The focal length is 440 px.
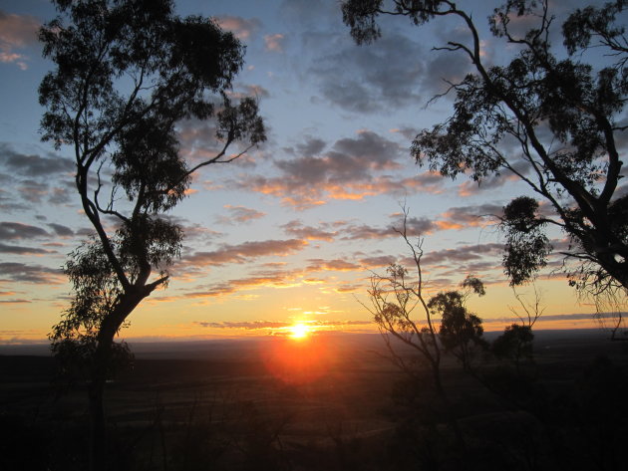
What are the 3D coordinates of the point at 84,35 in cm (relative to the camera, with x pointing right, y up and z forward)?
(-723, 630, 1385)

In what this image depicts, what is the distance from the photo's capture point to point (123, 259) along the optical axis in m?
14.4

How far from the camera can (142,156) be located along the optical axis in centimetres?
1516

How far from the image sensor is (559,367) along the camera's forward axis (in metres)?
71.8

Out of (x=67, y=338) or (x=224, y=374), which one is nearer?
(x=67, y=338)

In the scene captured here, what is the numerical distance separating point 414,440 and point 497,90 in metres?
14.6

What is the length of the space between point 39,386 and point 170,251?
199 feet

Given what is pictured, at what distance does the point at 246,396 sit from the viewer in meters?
47.8

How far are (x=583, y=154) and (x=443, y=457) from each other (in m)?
12.2

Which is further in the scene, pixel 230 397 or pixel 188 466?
pixel 230 397

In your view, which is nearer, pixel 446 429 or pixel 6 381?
pixel 446 429

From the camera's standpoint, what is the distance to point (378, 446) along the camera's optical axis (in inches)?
845

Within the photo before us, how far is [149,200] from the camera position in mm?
14852

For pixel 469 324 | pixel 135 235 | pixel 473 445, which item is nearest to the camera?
pixel 135 235

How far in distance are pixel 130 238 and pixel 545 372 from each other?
222 feet

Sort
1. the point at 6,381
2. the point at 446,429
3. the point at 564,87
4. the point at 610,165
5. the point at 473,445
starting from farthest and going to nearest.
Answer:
the point at 6,381 > the point at 446,429 > the point at 473,445 > the point at 564,87 > the point at 610,165

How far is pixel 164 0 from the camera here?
14.3 m

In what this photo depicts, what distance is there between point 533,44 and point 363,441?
19.4 meters

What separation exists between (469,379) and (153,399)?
3960 cm

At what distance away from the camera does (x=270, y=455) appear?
15.7 meters

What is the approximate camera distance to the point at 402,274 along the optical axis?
54.2 ft

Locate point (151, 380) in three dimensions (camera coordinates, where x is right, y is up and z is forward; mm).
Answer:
(-25453, -22729, 68750)

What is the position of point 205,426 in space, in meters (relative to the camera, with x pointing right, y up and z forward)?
(-3.19, -5.64, 12.97)
